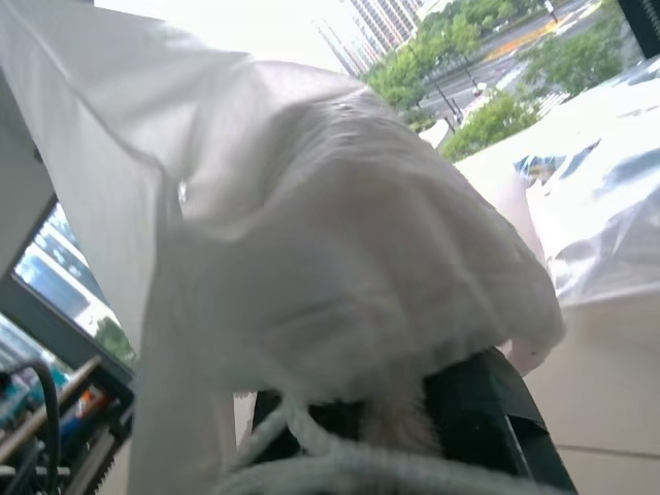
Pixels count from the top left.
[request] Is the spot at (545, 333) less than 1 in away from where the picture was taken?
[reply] No.
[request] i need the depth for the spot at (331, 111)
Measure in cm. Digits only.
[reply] 9.0
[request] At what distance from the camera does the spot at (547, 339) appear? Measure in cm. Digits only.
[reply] 7.0
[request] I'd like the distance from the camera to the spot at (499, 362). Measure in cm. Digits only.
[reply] 6.2
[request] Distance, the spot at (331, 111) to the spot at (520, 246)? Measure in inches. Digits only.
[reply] 1.9
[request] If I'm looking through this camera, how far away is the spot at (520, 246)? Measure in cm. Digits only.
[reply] 7.1
